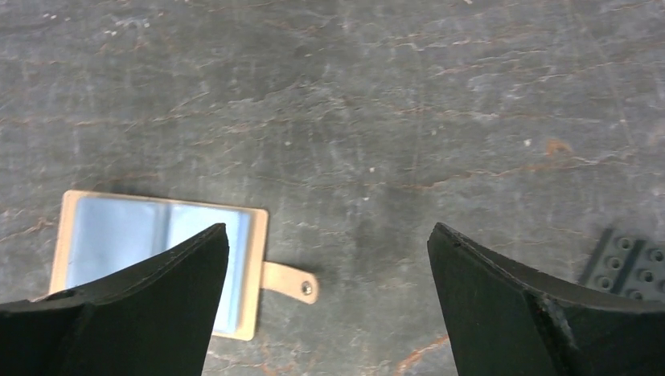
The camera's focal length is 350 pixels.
For this image, determine the depth of pixel x=484, y=123.
=> About 27.4 centimeters
Report the depth value at pixel x=36, y=250.
=> About 30.0 centimeters
am i right that pixel x=180, y=258 is further from camera than pixel x=263, y=91
=> No
What's the distance to pixel x=501, y=136 from the camera position?
=> About 27.3 centimeters
Camera-to-pixel x=334, y=107 range?
=> About 28.5 centimeters
distance camera pixel x=177, y=117
=> About 29.6 centimeters
